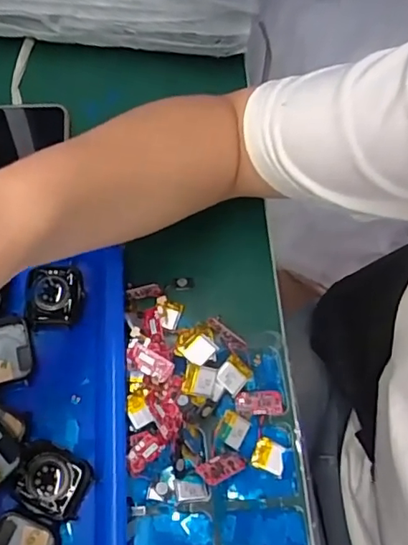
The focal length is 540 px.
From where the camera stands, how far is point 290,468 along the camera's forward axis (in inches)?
13.17

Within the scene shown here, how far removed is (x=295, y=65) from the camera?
2.692 ft

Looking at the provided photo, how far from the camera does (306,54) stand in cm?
81.4

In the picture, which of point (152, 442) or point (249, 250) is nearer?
point (152, 442)

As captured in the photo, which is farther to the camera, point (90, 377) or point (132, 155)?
point (90, 377)

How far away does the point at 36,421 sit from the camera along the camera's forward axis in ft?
1.064

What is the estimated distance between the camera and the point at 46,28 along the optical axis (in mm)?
442

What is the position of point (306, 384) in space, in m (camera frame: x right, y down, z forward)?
(0.102, 0.112, 0.542)

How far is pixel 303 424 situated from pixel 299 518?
0.195m

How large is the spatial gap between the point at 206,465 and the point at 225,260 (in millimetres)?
141

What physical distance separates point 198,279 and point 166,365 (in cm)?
7.6

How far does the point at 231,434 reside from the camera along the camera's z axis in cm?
33.4

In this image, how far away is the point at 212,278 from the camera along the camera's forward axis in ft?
1.271

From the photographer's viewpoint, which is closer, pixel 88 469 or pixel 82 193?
pixel 82 193

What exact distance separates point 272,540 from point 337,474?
18.6 cm

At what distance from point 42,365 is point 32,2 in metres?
0.278

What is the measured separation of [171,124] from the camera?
0.315m

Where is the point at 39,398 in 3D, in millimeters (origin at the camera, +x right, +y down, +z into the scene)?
(-102, 78, 330)

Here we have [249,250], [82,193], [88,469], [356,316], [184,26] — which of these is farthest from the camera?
[356,316]

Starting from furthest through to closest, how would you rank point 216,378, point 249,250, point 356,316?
point 356,316
point 249,250
point 216,378

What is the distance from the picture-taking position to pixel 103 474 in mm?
314

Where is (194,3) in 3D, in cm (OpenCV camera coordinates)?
(-0.8, -20.3, 42.2)
